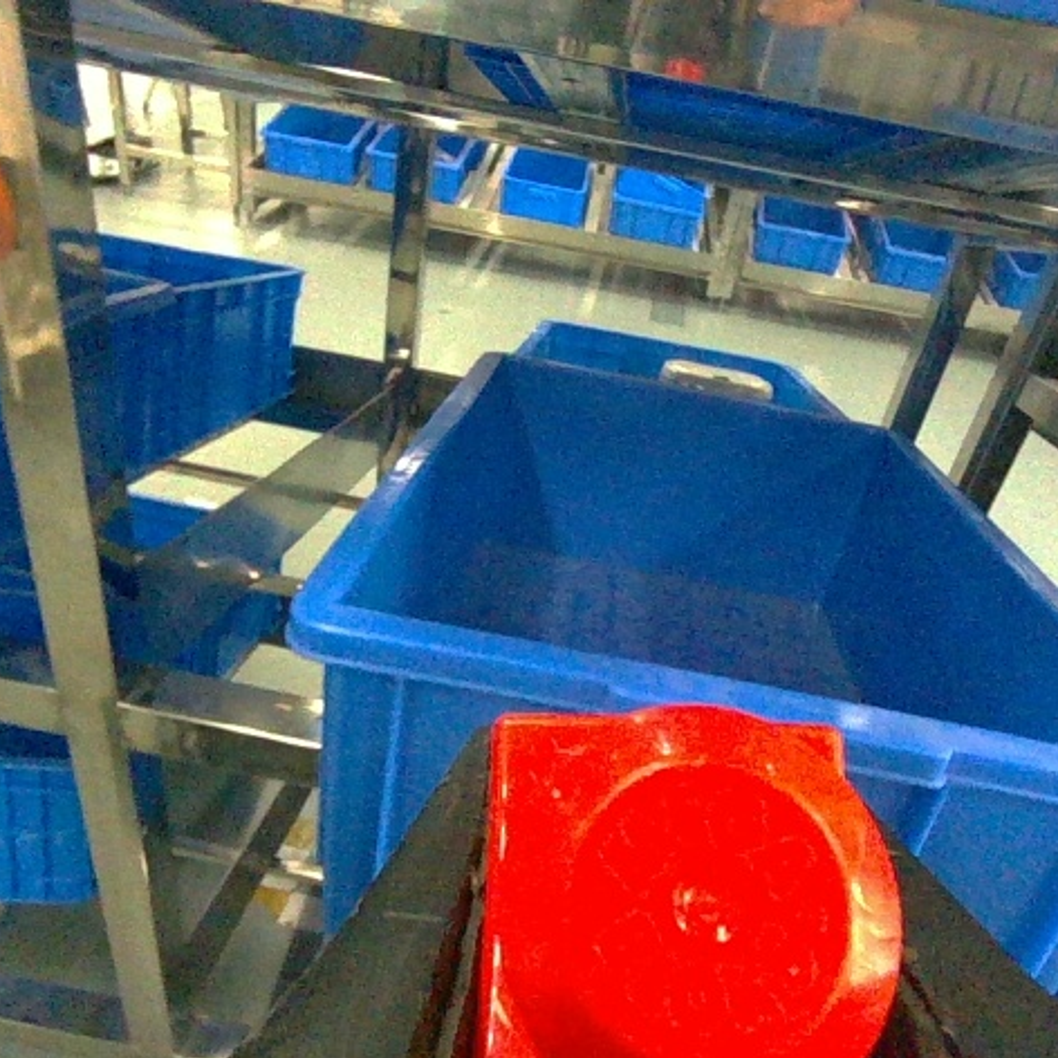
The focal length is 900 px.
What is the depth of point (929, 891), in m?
0.07
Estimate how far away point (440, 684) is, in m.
0.32
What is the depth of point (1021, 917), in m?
0.36
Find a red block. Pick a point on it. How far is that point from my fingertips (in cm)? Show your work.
Where the fingertips would meet: pixel (633, 757), depth ≈ 10.1 cm
Red block: pixel (684, 897), depth ≈ 6.4 cm
Ahead = object depth - fingertip depth = 6.4 - 10.1 = -3.7 cm
Right of the fingertips ≈ 0.0 cm
Down from the fingertips ≈ 0.2 cm
Straight-line distance = √(ahead² + right² + down²) = √((-3.7)² + 0.0² + 0.2²) = 3.7 cm
